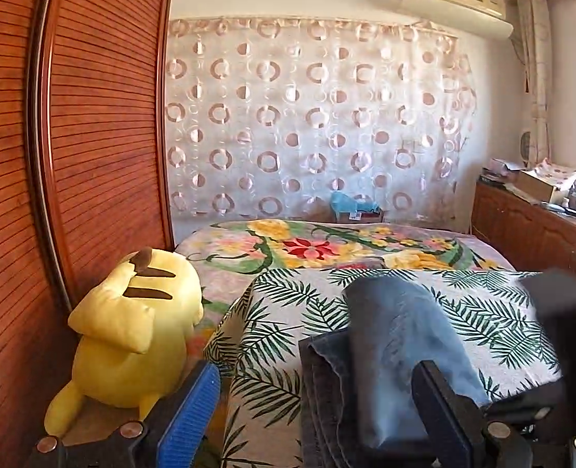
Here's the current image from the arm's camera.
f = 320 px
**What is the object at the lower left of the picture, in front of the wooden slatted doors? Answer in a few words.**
A yellow plush toy

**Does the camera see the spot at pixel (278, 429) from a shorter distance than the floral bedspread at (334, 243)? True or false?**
true

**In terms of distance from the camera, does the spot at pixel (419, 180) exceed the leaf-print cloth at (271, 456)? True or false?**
true

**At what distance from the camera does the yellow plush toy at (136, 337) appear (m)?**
0.42 meters

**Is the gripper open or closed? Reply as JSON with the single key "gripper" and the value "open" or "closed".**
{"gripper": "open"}

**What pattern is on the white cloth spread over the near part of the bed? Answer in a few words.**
Dark green palm-like leaves

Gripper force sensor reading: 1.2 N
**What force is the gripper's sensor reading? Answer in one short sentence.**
The gripper force sensor reads 1.2 N.

